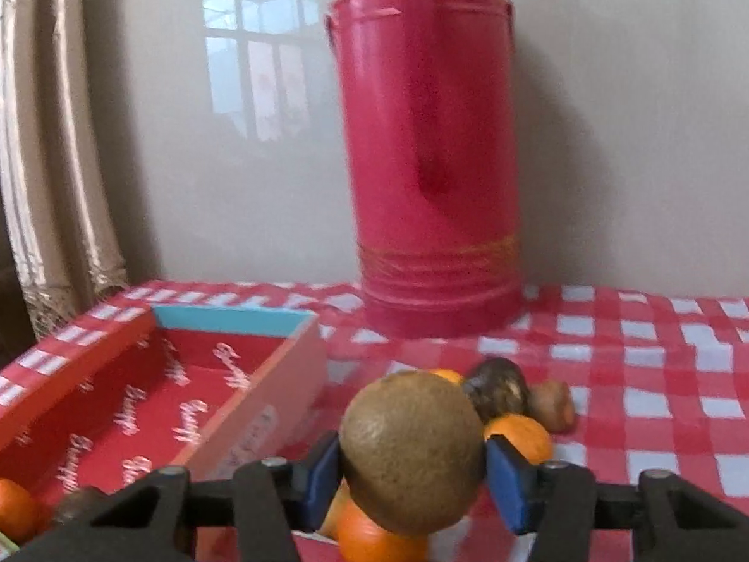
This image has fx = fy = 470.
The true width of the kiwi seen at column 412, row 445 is four centimetres.
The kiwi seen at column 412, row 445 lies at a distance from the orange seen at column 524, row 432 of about thirteen centimetres.
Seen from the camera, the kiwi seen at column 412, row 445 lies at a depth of twelve centimetres.
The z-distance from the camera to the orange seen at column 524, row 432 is twenty-three centimetres.
